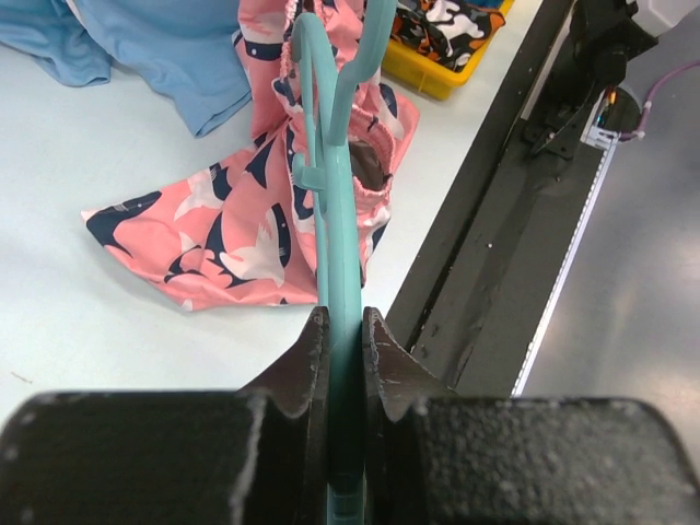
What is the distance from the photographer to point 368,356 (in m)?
0.102

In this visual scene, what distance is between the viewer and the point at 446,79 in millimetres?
505

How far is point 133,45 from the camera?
52.4 centimetres

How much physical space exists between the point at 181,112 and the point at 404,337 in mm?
389

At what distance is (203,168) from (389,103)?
238 mm

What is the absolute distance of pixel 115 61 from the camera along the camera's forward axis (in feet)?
1.815

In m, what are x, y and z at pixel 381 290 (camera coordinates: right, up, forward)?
(0.032, -0.028, 0.495)

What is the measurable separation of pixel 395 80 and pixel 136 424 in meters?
0.599

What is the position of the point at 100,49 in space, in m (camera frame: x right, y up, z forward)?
(-0.325, 0.277, 0.542)

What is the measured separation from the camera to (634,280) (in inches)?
20.13

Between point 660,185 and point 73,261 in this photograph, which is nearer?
point 73,261

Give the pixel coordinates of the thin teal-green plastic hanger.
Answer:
(341, 219)

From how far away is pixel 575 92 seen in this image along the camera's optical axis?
1.731 ft

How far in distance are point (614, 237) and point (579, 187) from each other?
0.075 metres

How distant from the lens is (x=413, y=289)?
19.81 inches

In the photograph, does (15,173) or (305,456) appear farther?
(15,173)

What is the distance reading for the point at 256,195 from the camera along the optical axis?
0.482m

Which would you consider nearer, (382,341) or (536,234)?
(382,341)
